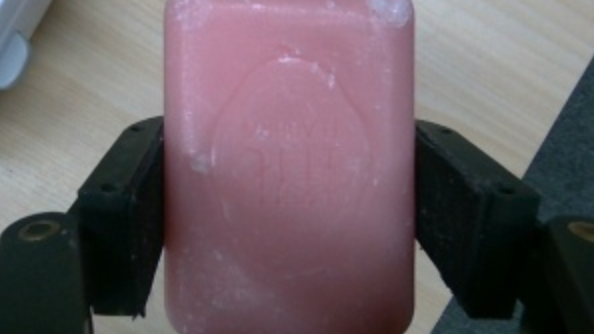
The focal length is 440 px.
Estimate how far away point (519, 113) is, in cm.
19.3
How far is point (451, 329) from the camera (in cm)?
85.9
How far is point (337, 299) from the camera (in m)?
0.083
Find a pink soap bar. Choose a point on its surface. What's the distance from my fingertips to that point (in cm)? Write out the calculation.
Where the fingertips would meet: pixel (281, 147), depth ≈ 11.2 cm
Pink soap bar: pixel (291, 47), depth ≈ 8.3 cm
Ahead = object depth - fingertip depth = 8.3 - 11.2 = -2.9 cm
Right of the fingertips ≈ -0.1 cm
Down from the fingertips ≈ -2.1 cm
Straight-line distance = √(ahead² + right² + down²) = √((-2.9)² + (-0.1)² + (-2.1)²) = 3.6 cm
